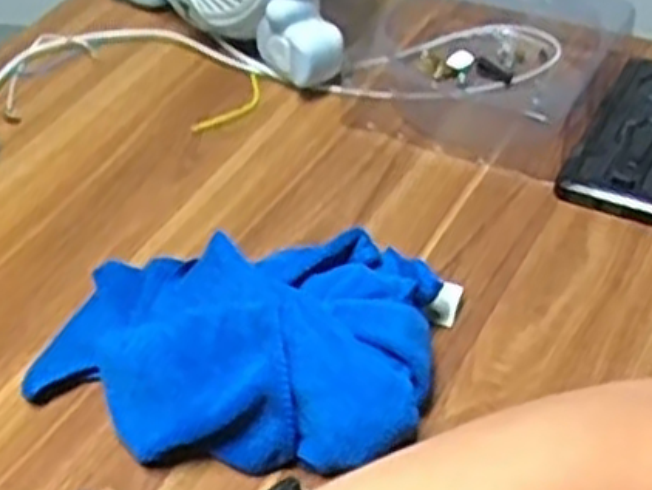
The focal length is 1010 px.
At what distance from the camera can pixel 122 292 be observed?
1.893 ft

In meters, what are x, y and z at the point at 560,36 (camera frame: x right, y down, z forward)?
(0.184, -0.164, 0.796)

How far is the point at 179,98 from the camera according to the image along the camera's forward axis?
0.779m

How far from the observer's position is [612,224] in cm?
63.9

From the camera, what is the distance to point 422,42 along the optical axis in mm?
803

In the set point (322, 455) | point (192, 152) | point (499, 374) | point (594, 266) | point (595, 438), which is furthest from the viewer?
point (192, 152)

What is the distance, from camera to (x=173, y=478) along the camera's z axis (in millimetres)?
511

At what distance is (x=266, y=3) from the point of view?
759 millimetres

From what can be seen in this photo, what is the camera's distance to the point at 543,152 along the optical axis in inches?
26.56

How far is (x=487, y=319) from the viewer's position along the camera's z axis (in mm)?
581

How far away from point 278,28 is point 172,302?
0.299 metres

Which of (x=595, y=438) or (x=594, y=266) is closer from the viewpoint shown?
(x=595, y=438)

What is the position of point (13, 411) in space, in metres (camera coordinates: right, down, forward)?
(-0.174, 0.093, 0.559)

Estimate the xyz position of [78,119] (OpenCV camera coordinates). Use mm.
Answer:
(-188, -95, 772)

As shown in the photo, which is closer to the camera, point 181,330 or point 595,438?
point 595,438

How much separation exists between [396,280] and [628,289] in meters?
0.149

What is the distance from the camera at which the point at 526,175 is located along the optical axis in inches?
26.80

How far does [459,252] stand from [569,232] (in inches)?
3.08

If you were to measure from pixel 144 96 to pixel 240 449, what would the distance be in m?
0.370

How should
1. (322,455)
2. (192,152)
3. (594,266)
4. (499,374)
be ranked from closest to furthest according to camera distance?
(322,455) → (499,374) → (594,266) → (192,152)

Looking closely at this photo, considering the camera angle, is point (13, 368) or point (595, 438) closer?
point (595, 438)

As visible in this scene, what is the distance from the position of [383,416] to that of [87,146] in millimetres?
363

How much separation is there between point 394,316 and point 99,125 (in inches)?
13.54
